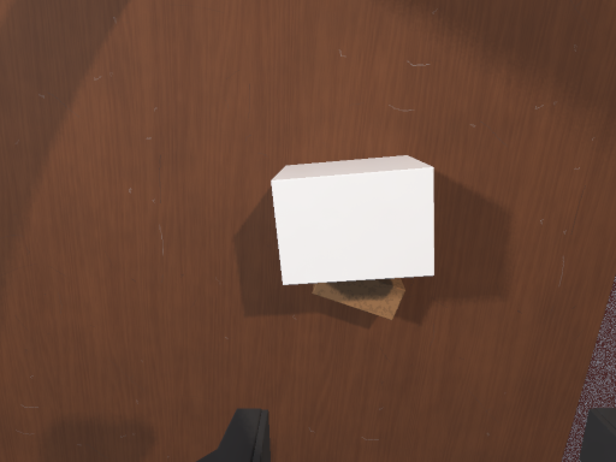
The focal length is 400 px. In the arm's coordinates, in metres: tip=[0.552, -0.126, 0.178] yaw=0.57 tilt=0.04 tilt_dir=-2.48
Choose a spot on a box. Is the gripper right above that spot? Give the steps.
Box: at (355, 220)
Spot straight below the gripper: (365, 238)
Error right in the picture: about -0.007 m
Error up in the picture: about 0.012 m
Picture right, in the arm's axes = (cos(yaw), sin(yaw)) = (cos(0.57), sin(0.57)) = (0.842, 0.540)
Picture up, in the arm's axes = (-sin(yaw), cos(yaw)) = (-0.540, 0.842)
Move = error right * picture right + error up * picture up = -0.007 * (0.842, 0.540) + 0.012 * (-0.540, 0.842) = (-0.012, 0.006) m
Target = tip + move = (0.552, -0.126) + (-0.012, 0.006) = (0.540, -0.120) m
Distance to move = sqrt((-0.012)^2 + 0.006^2) = 0.013 m
Lined up (within 0.02 m)? 0.013 < 0.02, so yes
